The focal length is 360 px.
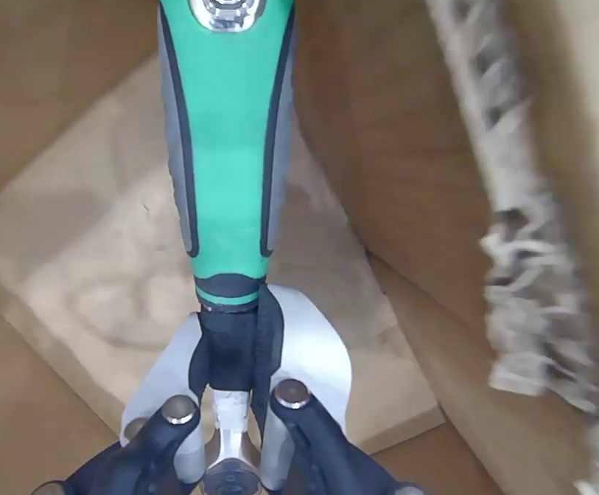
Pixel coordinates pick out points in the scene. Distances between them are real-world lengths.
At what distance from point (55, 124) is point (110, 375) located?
0.16 meters

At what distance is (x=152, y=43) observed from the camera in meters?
0.17

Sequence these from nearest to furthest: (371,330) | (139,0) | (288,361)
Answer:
(288,361) → (139,0) → (371,330)

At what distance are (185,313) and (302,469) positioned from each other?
6.41 inches

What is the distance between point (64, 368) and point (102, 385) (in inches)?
1.12

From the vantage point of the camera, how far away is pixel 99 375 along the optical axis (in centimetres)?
22.2

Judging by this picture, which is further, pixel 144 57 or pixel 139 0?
pixel 144 57

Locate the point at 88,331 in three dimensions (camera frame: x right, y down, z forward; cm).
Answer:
(-13.7, 5.5, 21.3)

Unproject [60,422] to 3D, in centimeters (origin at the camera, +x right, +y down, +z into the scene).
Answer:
(-15.5, 11.3, 20.1)

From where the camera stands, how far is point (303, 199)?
20.8 centimetres

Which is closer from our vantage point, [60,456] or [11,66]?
[11,66]

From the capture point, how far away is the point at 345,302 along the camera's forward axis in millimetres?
228

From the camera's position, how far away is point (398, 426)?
10.15 inches

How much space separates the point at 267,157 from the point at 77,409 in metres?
0.23

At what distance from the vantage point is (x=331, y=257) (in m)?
0.22

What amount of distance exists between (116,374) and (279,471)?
18.8cm

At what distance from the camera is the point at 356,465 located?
0.07 m

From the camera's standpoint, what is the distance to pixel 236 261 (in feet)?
0.33

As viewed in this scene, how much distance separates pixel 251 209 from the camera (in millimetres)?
93

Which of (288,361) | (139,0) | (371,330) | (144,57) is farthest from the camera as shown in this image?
(371,330)

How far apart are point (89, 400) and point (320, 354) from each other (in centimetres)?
21.7

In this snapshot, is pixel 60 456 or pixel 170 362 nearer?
pixel 170 362

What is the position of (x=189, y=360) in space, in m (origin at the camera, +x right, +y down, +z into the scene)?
(-0.031, 0.033, 0.097)
